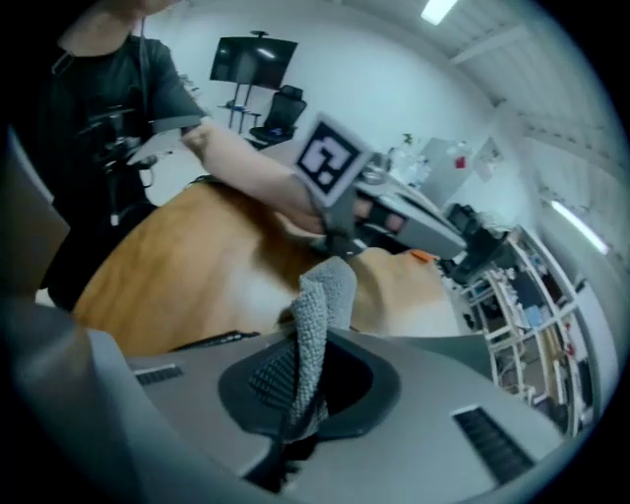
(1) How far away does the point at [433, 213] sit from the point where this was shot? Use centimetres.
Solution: 14.7 cm.
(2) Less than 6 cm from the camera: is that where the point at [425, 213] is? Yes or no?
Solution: No.
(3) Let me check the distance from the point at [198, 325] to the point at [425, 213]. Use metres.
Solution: 0.259 m.
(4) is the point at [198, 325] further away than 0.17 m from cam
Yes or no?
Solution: No.
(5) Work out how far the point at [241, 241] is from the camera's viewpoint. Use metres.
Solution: 0.175 m.
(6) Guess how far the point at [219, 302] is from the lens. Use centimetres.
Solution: 12.2 cm.
